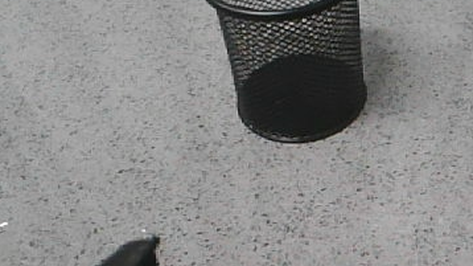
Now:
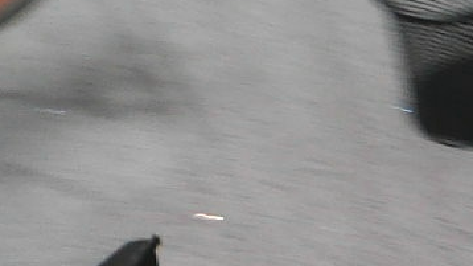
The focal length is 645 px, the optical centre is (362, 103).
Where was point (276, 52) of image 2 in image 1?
[103, 44]
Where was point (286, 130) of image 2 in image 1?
[104, 126]
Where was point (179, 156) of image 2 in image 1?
out of view
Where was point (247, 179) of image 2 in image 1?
[55, 178]
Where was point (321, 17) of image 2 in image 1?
[155, 10]
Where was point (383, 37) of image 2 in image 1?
[219, 32]
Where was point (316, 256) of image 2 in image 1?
hidden
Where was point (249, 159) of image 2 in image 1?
[59, 157]
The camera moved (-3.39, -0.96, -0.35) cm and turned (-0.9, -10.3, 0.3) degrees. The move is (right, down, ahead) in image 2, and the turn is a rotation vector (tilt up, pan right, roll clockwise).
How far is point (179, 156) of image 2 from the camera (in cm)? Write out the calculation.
In image 1: out of view, so can't triangulate
Estimated depth ≈ 42.7 cm
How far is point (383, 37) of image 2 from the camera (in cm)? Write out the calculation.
In image 1: (219, 32)
Lens distortion: small
Without the rotation = (219, 32) rotated by (0.9, 10.3, -0.3) degrees = (337, 24)
Disparity in x = 337 - 383 = -46 px
Pixels from centre = 337 - 362 = -25 px
Depth = (focal length * move right - pixels from centre * move ahead) / disparity = (645 * (-3.39) - (-25) * (-0.35)) / (-46) = (-2186.55 - 8.75) / (-46) = -2195.3 / (-46) = 47.7 cm
